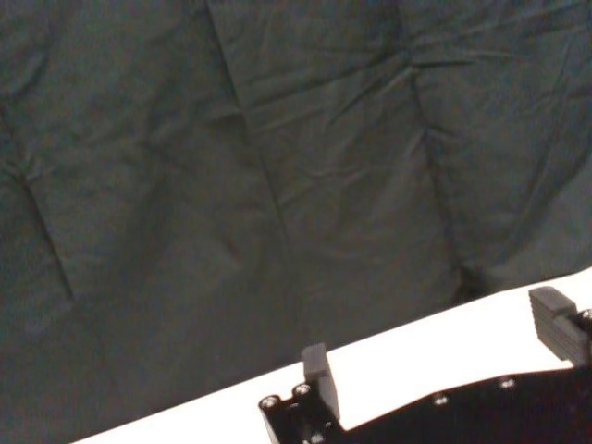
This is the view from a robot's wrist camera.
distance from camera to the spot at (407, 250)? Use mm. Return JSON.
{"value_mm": 578}

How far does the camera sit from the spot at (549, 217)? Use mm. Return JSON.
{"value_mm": 575}

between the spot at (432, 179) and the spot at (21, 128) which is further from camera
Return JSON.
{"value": "spot at (432, 179)"}

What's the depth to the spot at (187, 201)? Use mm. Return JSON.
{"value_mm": 512}

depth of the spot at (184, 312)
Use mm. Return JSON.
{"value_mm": 538}

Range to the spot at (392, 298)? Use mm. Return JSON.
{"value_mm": 586}

